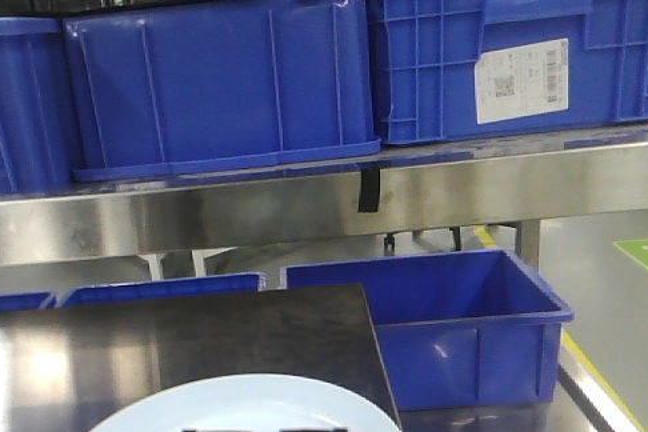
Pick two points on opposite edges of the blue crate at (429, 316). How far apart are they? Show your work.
Physical span: about 28.6 cm
Endpoints: (426, 255), (434, 407)
Apparent span = sqrt((434 - 426)^2 + (407 - 255)^2) = 152 px
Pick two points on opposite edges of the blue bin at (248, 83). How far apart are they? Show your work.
Physical span: about 32.7 cm
Endpoints: (76, 98), (368, 73)
Apparent span = sqrt((368 - 76)^2 + (98 - 73)^2) = 293 px
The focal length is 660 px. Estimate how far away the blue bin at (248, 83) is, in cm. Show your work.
Depth = focal length * physical span / apparent span = 660 * 32.7 / 293 = 73.7 cm
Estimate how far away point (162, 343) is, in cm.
53.7
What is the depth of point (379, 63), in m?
0.75
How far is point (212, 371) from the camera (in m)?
0.48
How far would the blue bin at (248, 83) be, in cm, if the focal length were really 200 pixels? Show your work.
Depth = focal length * physical span / apparent span = 200 * 32.7 / 293 = 22.3 cm
